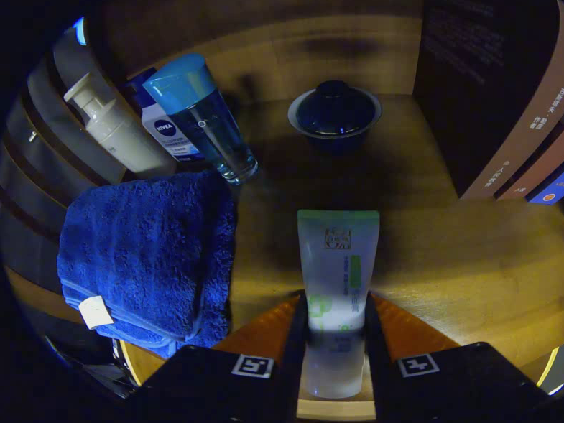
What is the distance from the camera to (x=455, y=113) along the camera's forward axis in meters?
0.125

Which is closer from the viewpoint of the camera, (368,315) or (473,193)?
(368,315)

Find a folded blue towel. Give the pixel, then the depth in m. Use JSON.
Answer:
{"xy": [149, 253], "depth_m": 0.139}

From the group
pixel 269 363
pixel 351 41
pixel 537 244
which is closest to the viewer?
pixel 269 363

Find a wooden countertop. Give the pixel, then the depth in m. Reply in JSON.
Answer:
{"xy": [489, 275], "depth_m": 0.118}

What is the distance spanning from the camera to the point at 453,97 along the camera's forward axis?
120mm

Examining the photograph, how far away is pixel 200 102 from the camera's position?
0.131 meters

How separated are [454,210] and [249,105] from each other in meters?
0.270

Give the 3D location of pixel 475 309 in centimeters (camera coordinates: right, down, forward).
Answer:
(13.3, 8.5, 11.2)

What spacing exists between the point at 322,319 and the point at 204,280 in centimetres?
8.8

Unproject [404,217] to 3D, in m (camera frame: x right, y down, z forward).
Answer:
(0.092, 0.006, 0.161)

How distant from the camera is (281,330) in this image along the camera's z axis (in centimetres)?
10.2

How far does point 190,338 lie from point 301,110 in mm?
214

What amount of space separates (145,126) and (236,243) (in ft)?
0.511

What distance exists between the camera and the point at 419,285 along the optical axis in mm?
136

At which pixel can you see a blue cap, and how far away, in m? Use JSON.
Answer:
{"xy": [182, 82], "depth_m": 0.111}

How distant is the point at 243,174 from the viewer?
215mm

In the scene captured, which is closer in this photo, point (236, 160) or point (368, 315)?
point (368, 315)

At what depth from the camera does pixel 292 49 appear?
18.7 centimetres

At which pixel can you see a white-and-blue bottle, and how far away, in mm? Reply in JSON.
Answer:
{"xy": [163, 128], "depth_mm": 190}

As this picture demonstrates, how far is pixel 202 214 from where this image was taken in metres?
0.162

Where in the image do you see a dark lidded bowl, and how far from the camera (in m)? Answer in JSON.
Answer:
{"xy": [334, 113], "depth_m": 0.160}

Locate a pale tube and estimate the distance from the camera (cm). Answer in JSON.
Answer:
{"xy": [337, 275], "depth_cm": 11.5}
